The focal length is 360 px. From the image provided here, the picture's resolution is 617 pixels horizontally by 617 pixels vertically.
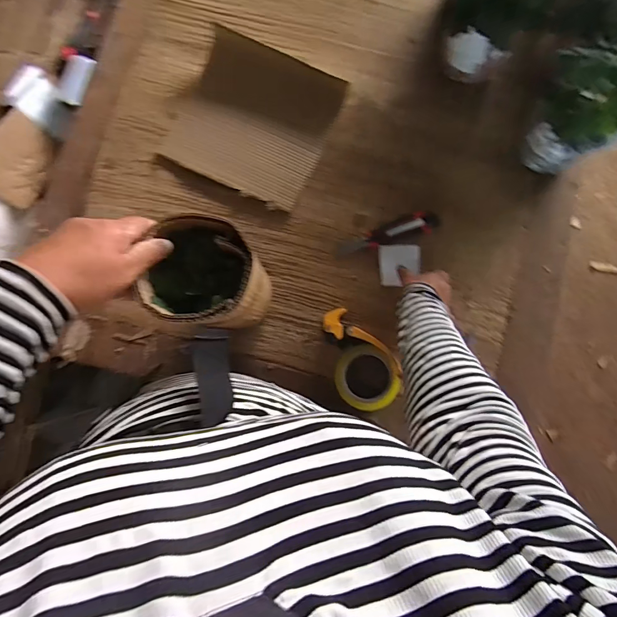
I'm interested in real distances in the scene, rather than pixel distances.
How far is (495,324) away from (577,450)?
1036 millimetres

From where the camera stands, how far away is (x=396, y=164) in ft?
2.287

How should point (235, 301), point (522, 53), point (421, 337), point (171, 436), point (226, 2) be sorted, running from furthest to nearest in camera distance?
point (226, 2), point (522, 53), point (421, 337), point (235, 301), point (171, 436)

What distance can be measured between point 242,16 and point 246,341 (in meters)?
0.664

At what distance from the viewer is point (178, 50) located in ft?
2.402

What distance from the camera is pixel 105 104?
0.727 meters

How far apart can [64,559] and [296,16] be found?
2.983 ft

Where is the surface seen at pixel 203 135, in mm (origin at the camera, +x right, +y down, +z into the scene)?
(-200, -336, 699)

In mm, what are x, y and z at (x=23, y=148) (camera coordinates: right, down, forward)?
(-556, -317, 736)

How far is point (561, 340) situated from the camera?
127.7cm

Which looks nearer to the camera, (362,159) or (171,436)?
(171,436)

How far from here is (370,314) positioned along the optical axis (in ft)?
2.248

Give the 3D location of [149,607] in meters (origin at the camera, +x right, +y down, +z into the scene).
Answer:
(-0.057, 0.107, 0.143)

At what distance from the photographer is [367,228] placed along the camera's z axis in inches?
26.40

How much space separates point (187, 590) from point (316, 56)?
0.870 m

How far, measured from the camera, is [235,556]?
163 mm

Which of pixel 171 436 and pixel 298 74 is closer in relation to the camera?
pixel 171 436

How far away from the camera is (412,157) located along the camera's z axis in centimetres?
69.0

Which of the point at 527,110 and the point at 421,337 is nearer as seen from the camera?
the point at 421,337

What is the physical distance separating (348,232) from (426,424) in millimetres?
410

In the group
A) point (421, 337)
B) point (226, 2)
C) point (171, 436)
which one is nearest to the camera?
point (171, 436)

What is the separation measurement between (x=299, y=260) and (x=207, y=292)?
309mm

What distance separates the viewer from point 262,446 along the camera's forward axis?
219 millimetres
